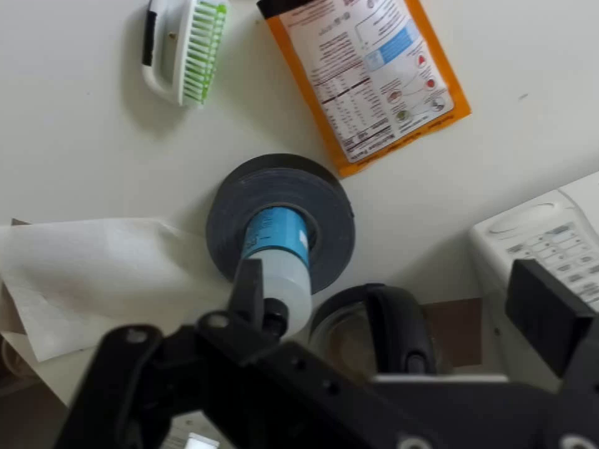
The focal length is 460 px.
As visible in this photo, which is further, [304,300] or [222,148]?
[222,148]

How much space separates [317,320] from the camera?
1.774 feet

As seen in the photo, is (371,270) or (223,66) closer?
(223,66)

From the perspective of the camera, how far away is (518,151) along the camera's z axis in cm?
47.9

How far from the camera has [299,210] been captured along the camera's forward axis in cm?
45.3

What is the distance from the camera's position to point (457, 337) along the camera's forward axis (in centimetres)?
58.4

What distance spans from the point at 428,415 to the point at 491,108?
1.430 feet

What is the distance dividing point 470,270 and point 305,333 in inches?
8.43

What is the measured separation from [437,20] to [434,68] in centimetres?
4.1

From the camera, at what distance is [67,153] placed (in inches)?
18.74

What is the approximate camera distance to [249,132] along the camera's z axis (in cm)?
46.6

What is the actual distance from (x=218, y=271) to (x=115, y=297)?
12.8cm

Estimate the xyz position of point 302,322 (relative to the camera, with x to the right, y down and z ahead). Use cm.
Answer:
(0.3, 7.5, 35.2)

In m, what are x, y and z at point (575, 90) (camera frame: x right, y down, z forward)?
(0.271, -0.132, 0.453)

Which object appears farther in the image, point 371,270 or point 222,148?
point 371,270

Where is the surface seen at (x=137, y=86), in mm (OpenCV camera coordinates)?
(-158, -135, 446)

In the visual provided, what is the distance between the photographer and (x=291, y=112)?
18.00 inches

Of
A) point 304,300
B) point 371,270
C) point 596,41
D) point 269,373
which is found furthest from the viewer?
point 371,270

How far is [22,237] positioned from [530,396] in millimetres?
552

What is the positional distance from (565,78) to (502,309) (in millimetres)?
235

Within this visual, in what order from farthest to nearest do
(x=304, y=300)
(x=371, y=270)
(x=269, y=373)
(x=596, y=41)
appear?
(x=371, y=270)
(x=596, y=41)
(x=304, y=300)
(x=269, y=373)

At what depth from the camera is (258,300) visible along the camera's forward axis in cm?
13.5

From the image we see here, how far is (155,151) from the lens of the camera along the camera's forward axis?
47.5cm
